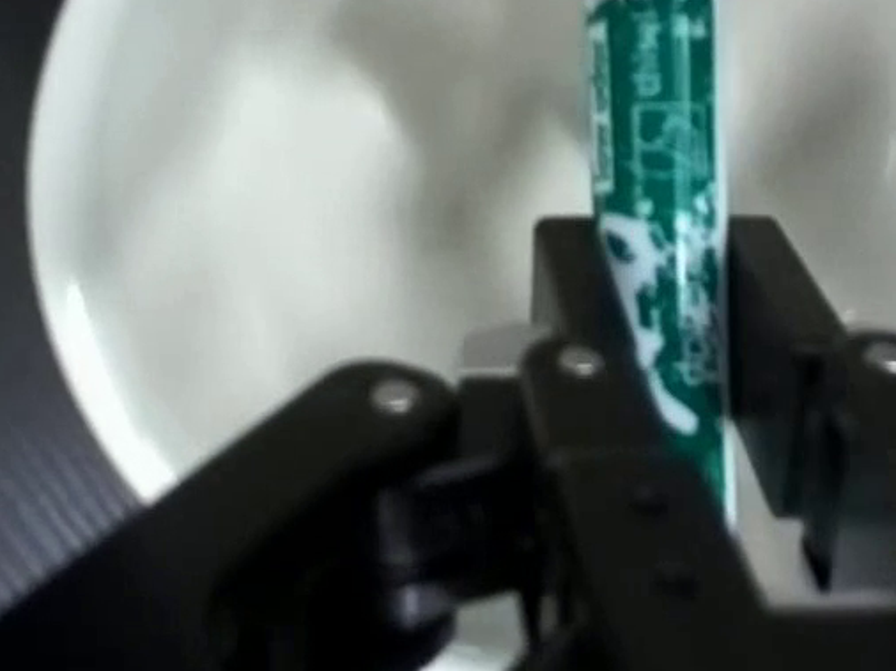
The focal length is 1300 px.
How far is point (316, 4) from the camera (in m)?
0.171
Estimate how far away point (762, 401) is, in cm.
14.0
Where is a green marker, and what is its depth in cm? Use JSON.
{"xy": [656, 103], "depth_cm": 15.7}
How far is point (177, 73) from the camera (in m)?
0.148
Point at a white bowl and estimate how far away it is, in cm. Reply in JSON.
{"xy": [266, 192], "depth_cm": 17.4}
